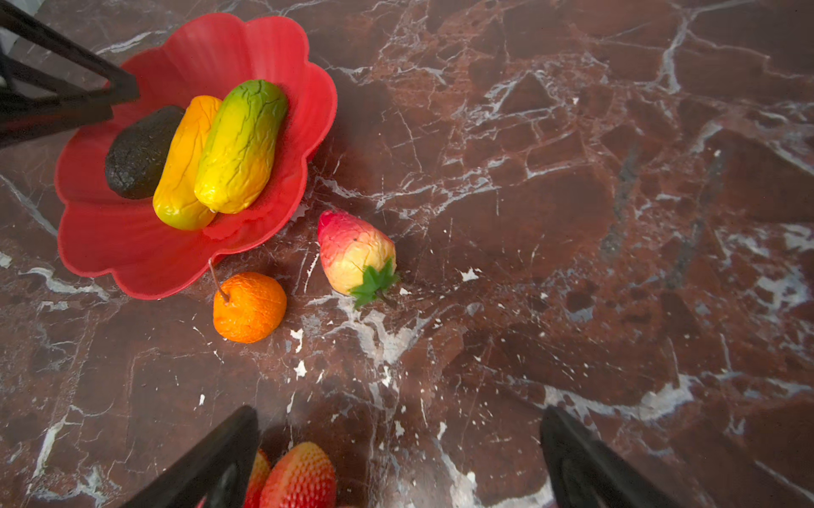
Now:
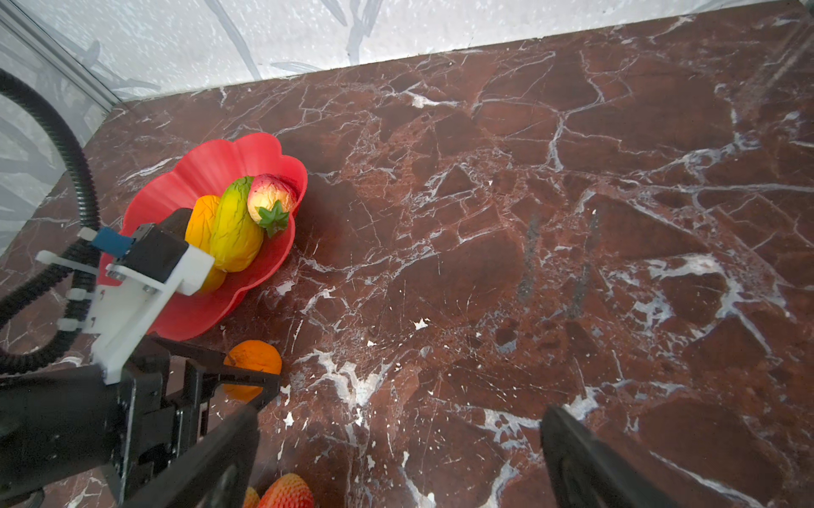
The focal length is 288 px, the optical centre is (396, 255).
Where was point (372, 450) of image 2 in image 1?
[401, 416]
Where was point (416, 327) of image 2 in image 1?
[463, 277]
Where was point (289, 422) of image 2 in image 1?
[301, 372]
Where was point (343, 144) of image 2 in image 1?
[376, 30]
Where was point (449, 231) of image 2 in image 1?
[514, 160]
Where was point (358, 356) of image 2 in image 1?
[387, 305]
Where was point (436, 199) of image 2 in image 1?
[499, 116]
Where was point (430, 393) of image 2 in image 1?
[477, 358]
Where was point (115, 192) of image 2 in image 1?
[81, 71]
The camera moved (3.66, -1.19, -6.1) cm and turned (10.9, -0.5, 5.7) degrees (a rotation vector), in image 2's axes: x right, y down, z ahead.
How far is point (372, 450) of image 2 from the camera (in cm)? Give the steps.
Same point in image 1: (401, 416)
Lens distortion: small, but non-square pixels can throw off triangulation
Estimated depth ≈ 23.4 cm
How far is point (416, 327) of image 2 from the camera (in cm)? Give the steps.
Same point in image 1: (463, 277)
Lens distortion: small
With the camera's turn undone = (463, 277) rotated by (-10.9, 0.5, -5.7) degrees = (473, 326)
Parallax in x = 473 - 416 = 57 px
Pixels from centre = 473 - 396 = 77 px
Depth = (focal length · move right - pixels from centre · move ahead) / parallax = (288 · 3.66 - 77 · (-6.1)) / 57 = (1054.08 - (-469.7)) / 57 = 1523.78 / 57 = 26.7 cm
